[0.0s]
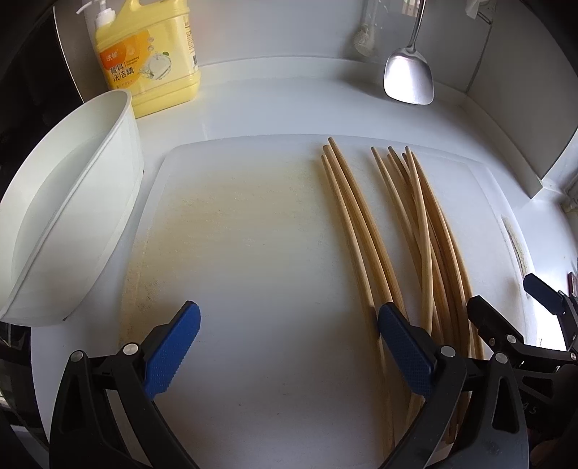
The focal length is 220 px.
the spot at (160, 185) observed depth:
164 millimetres
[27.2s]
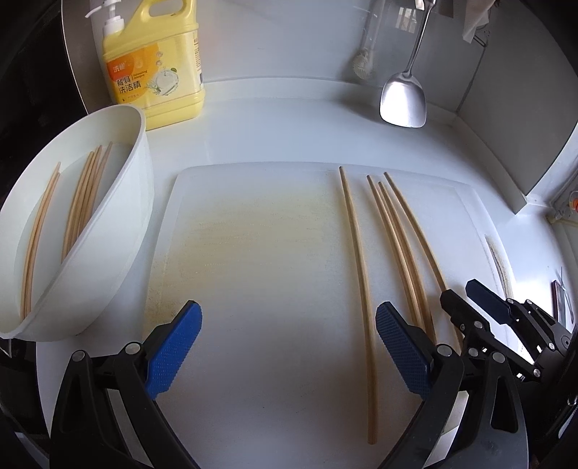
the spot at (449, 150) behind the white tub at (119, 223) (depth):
187 millimetres
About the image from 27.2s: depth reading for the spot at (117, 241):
121 millimetres
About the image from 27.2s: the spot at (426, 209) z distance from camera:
202 millimetres
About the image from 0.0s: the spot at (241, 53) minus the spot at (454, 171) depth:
75 millimetres
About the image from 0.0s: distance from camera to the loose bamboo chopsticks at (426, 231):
129 millimetres
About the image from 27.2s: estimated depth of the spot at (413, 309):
144 millimetres
